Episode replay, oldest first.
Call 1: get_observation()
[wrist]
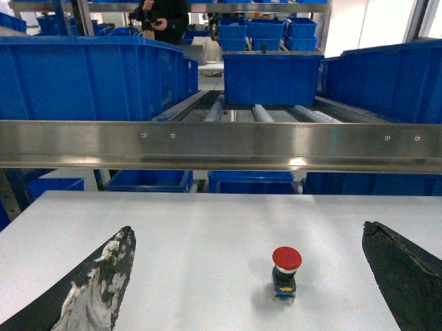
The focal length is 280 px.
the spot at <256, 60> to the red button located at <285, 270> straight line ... 76 cm.
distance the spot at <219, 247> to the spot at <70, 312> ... 43 cm.
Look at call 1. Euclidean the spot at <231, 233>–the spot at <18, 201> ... 59 cm.
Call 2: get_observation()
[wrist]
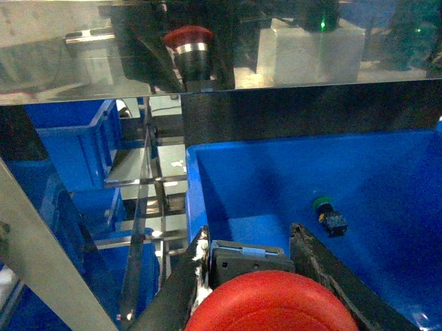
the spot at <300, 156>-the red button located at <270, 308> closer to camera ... The red button located at <270, 308>.
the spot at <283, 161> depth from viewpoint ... 50 cm.
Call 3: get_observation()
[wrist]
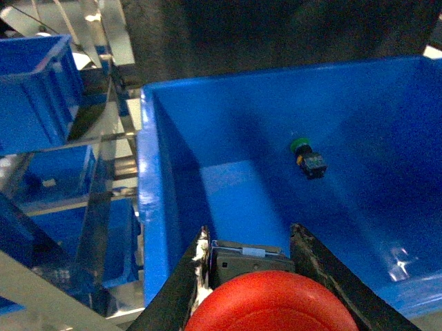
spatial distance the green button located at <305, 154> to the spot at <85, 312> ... 39 cm.
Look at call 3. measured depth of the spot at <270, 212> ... 44 cm.
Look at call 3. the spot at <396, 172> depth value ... 50 cm.
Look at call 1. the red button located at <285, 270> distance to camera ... 36 cm.
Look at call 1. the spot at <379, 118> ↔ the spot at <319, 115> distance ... 19 cm.
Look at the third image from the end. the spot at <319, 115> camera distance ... 79 cm.
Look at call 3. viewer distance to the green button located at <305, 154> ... 49 cm.
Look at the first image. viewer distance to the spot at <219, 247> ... 48 cm.
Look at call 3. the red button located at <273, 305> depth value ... 6 cm.
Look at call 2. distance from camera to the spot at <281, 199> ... 54 cm.
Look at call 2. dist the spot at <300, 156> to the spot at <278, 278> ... 45 cm.
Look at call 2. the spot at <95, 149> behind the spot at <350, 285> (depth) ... 57 cm.
